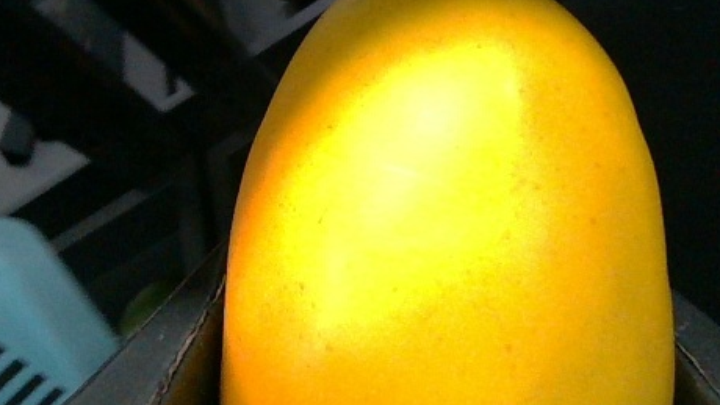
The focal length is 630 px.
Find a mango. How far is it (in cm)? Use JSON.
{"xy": [445, 211], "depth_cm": 6.2}
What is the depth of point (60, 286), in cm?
21.8
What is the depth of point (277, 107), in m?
0.079
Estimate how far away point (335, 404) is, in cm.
6.1
